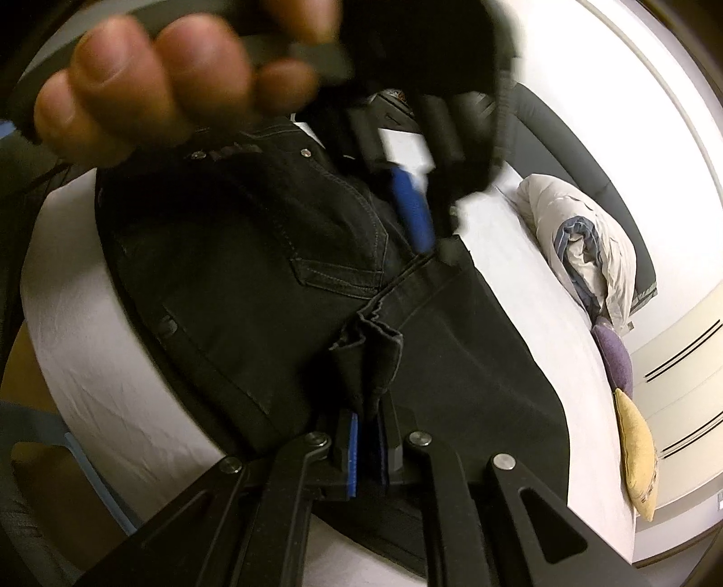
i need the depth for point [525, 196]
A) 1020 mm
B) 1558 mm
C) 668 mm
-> A
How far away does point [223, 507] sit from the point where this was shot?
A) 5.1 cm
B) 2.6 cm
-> A
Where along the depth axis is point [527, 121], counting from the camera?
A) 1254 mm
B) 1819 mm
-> A
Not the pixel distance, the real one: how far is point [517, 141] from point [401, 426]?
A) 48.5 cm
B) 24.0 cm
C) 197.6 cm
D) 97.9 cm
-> C
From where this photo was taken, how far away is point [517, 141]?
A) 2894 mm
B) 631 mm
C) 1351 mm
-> C
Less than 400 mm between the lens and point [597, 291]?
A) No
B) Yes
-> A
